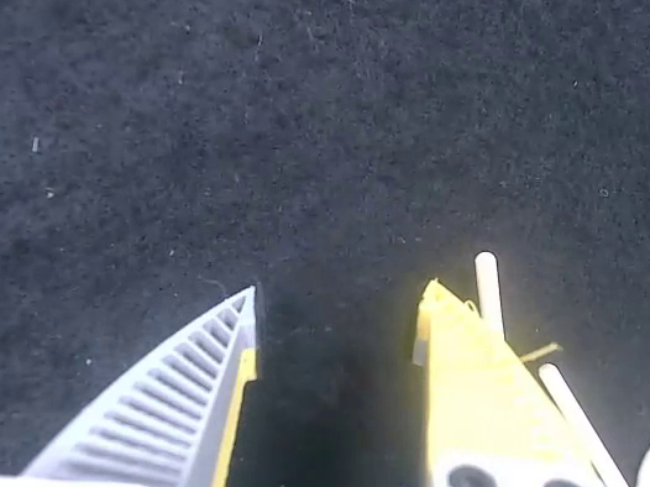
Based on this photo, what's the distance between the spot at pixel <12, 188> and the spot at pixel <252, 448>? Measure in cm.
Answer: 8.3
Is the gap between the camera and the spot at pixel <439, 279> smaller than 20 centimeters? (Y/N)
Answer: Y
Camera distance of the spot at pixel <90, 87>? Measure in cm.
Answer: 13.0
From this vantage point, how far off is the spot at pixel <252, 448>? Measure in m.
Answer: 0.141
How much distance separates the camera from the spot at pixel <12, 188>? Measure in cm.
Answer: 12.5
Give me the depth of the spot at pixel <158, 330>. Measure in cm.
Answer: 13.5
